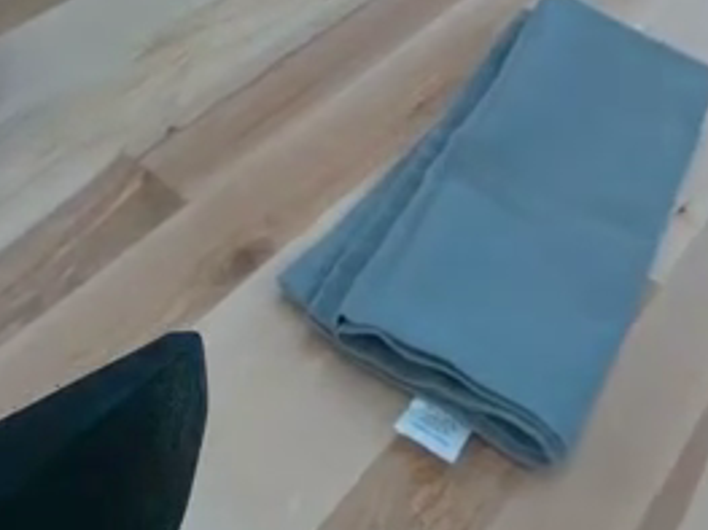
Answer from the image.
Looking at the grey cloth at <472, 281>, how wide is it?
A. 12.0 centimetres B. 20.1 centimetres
A
